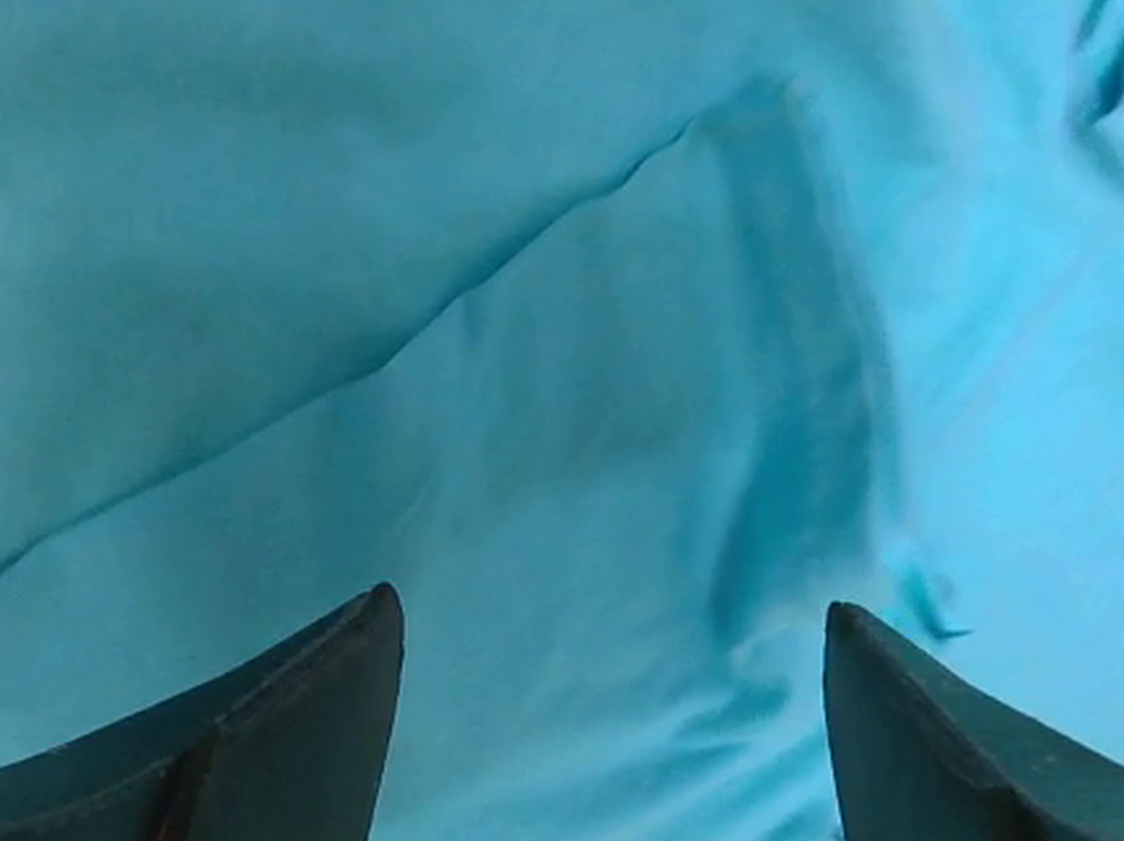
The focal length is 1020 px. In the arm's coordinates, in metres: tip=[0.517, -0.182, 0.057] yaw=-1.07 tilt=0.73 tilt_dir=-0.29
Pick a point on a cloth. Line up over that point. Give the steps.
Cloth: pixel (634, 266)
Going straight down, the gripper lands at: (498, 525)
Gap right in the image ≈ 0.026 m
Gap up in the image ≈ 0.044 m
Image right, in the arm's axes = (cos(yaw), sin(yaw)) = (cos(-1.07), sin(-1.07)) = (0.480, -0.877)
Image up, in the arm's axes = (-sin(yaw), cos(yaw)) = (0.877, 0.480)
Move = gap right × image right + gap up × image up = 0.026 × (0.480, -0.877) + 0.044 × (0.877, 0.480) = (0.051, -0.002) m
New position = tip + move = (0.517, -0.182) + (0.051, -0.002) = (0.568, -0.184) m
Distance to move = √(0.051² + (-0.002)²) = 0.051 m
Lined up before the move (within 0.02 m)? 0.051 ≥ 0.02, so no
